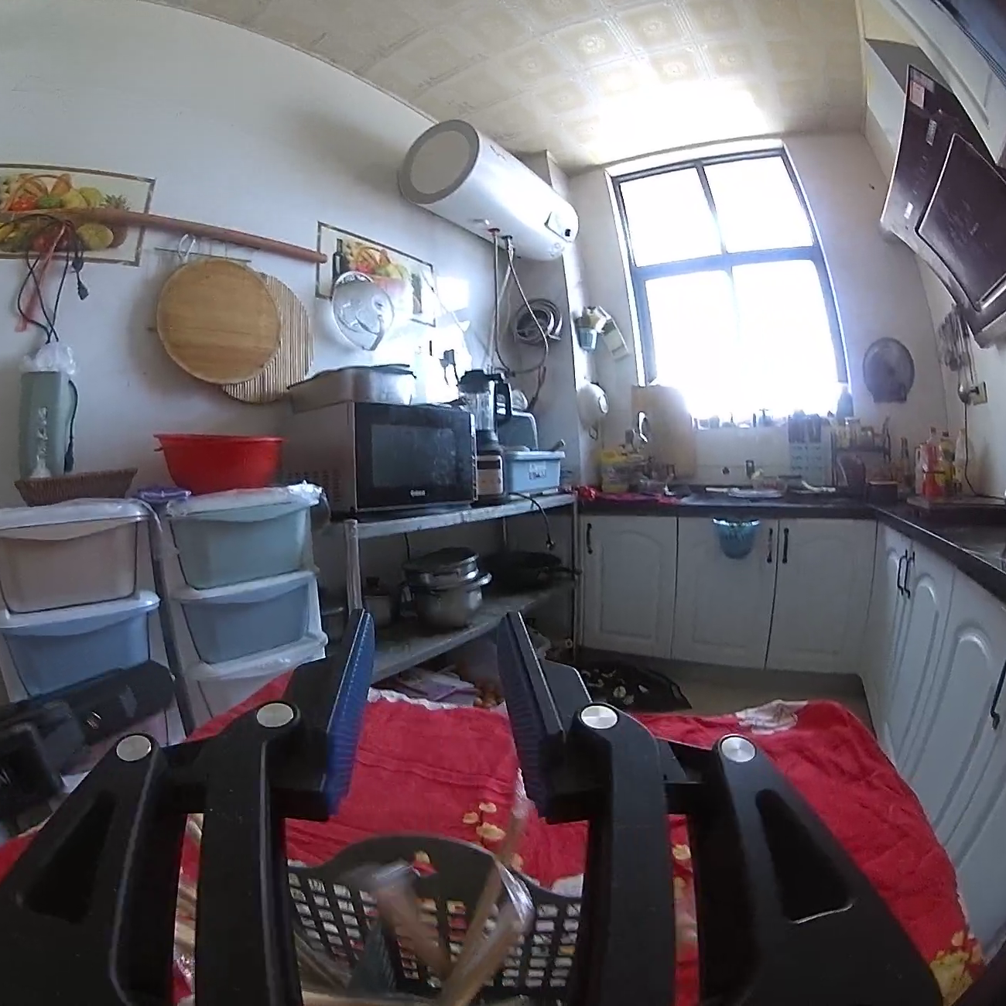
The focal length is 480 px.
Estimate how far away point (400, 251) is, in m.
1.69
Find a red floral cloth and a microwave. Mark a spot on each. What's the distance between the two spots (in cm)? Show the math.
Red floral cloth: pixel (432, 770), depth: about 45.4 cm
Microwave: pixel (376, 456), depth: about 112.0 cm
Gap across the image: about 42.7 cm
Depth gap = 112.0 - 45.4 = 66.6 cm
Straight-line distance = sqrt(gap across the image^2 + depth gap^2) = sqrt(42.7^2 + 66.6^2) = 79.1 cm
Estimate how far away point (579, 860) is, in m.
0.29
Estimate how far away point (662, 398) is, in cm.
212.8
